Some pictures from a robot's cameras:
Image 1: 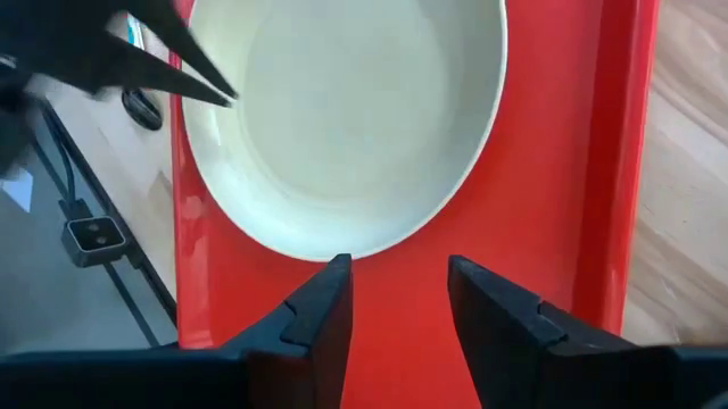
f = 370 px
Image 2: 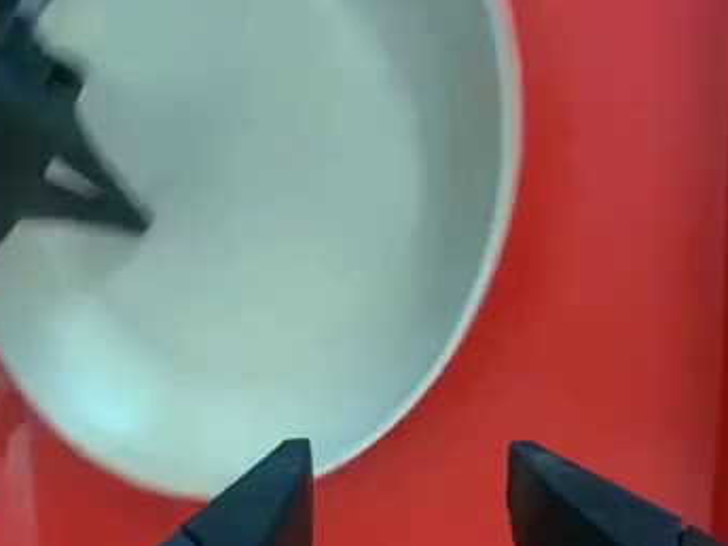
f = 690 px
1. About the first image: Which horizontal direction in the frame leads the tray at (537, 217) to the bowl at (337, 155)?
left
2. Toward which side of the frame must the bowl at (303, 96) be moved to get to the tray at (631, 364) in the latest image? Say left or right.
right
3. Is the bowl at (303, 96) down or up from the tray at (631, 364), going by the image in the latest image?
up
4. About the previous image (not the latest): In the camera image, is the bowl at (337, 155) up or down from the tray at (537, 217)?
up
